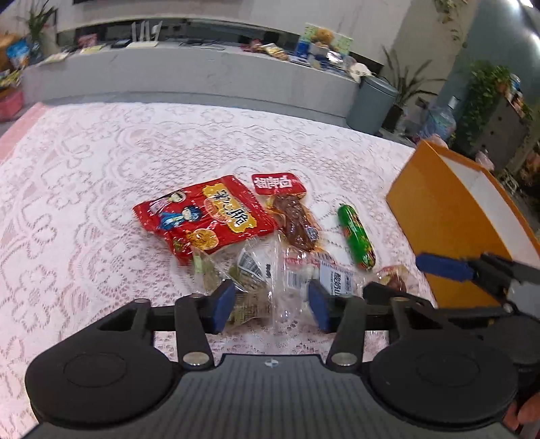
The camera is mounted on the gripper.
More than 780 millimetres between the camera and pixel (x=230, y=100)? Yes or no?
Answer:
yes
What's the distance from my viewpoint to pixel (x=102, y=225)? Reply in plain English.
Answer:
The distance from the camera to pixel (x=102, y=225) comes out to 215 millimetres.
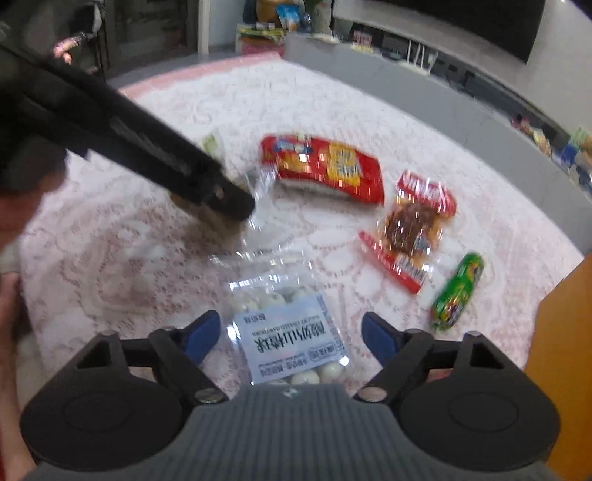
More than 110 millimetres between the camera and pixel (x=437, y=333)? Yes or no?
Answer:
yes
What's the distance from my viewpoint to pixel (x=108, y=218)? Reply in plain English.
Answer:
The distance from the camera to pixel (x=108, y=218) comes out to 200 millimetres.
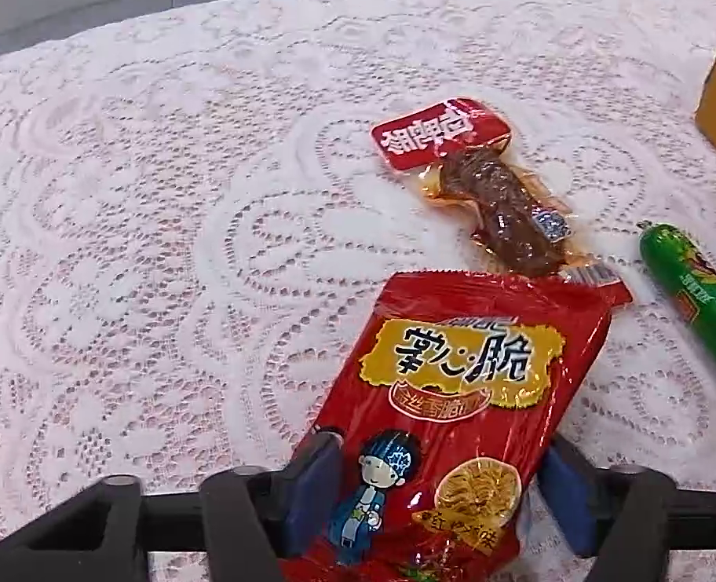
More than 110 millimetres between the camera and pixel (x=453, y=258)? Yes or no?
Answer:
yes
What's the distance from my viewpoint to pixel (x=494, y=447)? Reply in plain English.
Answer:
The distance from the camera to pixel (x=494, y=447) comes out to 129 millimetres.
